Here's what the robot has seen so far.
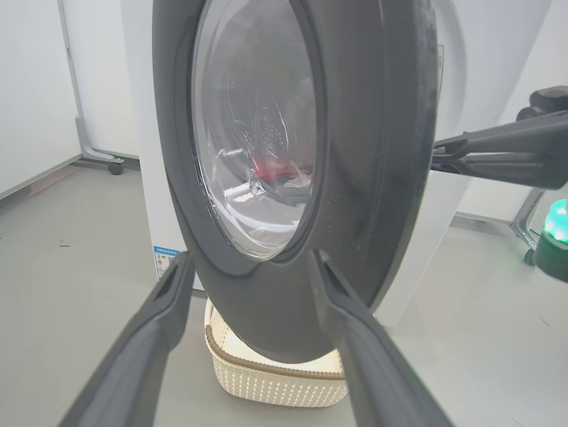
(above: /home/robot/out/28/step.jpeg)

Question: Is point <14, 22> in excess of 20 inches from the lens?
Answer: yep

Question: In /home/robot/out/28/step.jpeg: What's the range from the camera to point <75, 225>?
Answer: around 33.5 inches

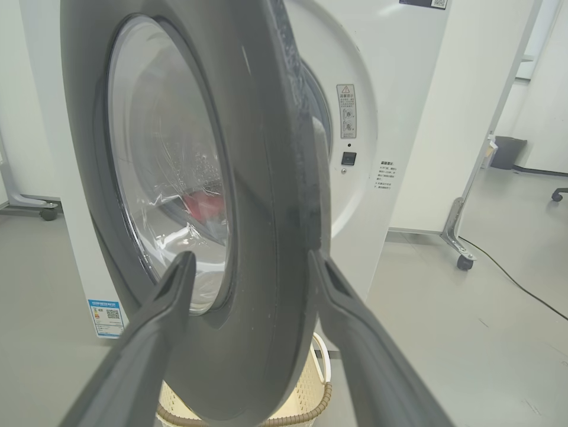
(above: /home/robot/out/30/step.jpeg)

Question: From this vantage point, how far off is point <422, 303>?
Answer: around 36.3 inches

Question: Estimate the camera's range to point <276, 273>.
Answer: around 4.9 inches

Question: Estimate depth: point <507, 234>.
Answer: around 60.9 inches

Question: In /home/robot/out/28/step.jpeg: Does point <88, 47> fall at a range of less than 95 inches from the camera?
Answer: yep

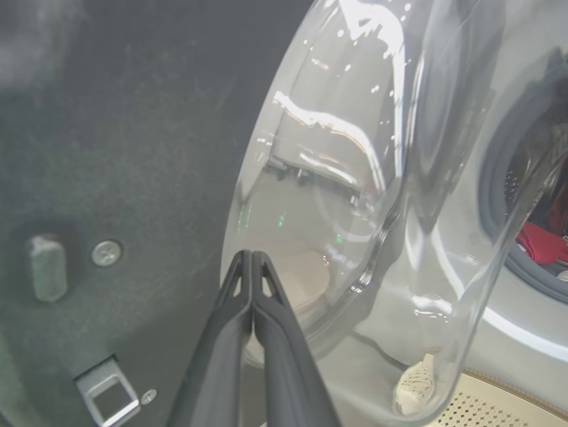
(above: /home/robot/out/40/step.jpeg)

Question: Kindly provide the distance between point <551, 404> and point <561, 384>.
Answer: around 1.4 inches

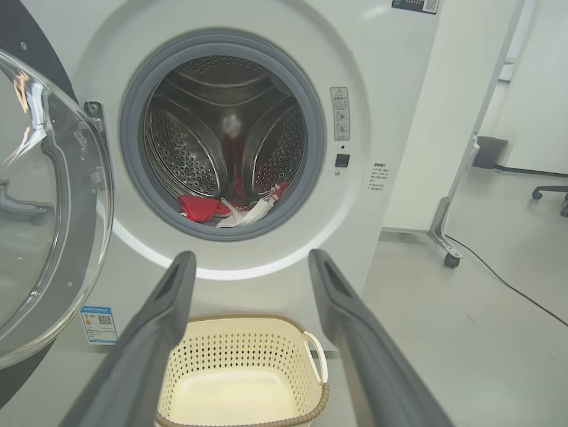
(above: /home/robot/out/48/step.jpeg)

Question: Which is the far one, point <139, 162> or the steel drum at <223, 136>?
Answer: the steel drum at <223, 136>

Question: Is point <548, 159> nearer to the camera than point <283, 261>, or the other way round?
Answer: point <283, 261>

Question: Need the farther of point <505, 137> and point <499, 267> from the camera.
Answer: point <505, 137>

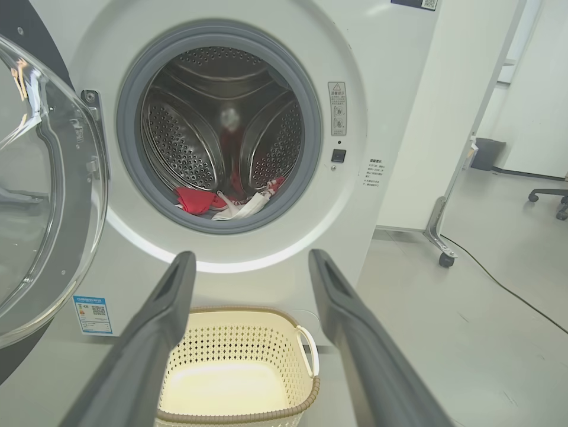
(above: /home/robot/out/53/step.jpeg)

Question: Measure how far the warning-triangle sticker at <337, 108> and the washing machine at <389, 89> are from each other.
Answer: around 3.0 inches

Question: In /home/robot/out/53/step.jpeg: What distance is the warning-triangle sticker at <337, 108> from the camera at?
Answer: around 18.5 inches

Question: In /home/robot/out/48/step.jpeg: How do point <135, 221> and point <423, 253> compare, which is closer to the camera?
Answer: point <135, 221>

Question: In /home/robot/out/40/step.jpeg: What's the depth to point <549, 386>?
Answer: around 17.0 inches

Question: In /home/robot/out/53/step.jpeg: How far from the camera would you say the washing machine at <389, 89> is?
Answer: around 17.7 inches

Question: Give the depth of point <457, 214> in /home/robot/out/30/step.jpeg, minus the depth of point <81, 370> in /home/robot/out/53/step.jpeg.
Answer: 28.7 inches

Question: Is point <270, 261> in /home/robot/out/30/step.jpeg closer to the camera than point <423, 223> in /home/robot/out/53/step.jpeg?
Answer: yep

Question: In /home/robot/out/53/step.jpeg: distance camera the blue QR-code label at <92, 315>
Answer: around 22.0 inches

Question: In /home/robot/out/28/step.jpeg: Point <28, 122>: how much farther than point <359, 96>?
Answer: around 29.7 inches

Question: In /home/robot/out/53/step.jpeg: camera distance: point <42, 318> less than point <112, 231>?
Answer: yep

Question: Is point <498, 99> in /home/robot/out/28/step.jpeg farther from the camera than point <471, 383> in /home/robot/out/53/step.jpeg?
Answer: nope

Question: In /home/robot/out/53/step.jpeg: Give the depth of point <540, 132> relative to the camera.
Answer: around 118.8 inches

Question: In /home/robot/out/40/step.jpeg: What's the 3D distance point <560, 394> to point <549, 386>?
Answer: around 0.7 inches

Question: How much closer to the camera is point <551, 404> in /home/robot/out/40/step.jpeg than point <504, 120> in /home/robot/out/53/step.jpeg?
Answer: 108.1 inches

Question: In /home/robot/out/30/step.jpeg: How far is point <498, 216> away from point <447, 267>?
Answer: around 35.4 inches

